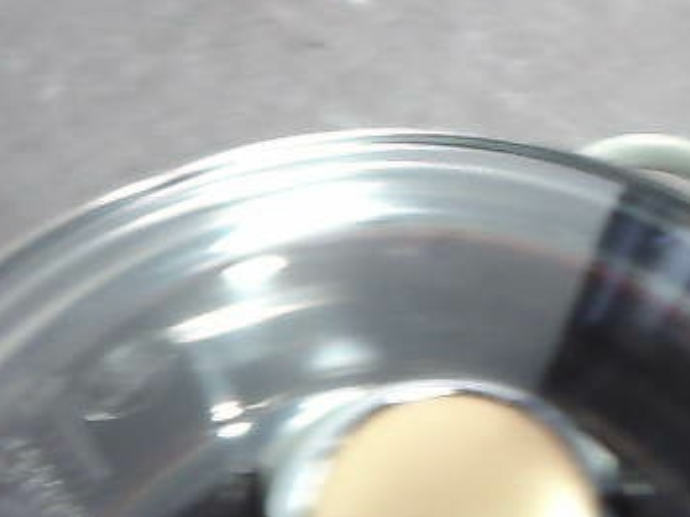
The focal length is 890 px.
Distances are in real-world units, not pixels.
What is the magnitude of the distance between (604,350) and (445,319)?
4.3cm

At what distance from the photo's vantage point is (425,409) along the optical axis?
0.394ft

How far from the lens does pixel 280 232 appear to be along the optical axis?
0.223m

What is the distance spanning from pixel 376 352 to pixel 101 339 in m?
0.071

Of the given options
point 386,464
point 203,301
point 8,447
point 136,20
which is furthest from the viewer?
point 136,20

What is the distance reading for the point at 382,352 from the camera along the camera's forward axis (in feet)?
0.794

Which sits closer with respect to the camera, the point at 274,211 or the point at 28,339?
the point at 28,339

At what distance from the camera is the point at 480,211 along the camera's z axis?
225 millimetres

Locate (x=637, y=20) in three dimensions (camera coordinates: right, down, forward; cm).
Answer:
(14.9, -12.1, 45.0)

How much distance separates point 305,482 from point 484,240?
0.408 ft

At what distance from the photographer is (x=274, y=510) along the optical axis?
0.379 ft

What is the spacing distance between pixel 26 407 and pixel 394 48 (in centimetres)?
29.1

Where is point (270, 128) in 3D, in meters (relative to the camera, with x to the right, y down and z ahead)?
(-0.033, -0.058, 0.414)

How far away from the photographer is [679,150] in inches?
9.62

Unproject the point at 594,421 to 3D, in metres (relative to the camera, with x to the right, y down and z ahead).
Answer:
(0.069, 0.045, 0.240)

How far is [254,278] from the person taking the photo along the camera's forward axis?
0.225m

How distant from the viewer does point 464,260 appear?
0.752 feet

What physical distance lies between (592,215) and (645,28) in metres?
0.264

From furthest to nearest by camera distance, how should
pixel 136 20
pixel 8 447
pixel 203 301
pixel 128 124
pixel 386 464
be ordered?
pixel 136 20 > pixel 128 124 > pixel 203 301 > pixel 8 447 > pixel 386 464

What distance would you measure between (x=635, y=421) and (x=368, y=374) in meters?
0.074

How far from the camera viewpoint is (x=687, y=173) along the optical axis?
0.243m

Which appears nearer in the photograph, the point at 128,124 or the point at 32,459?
the point at 32,459
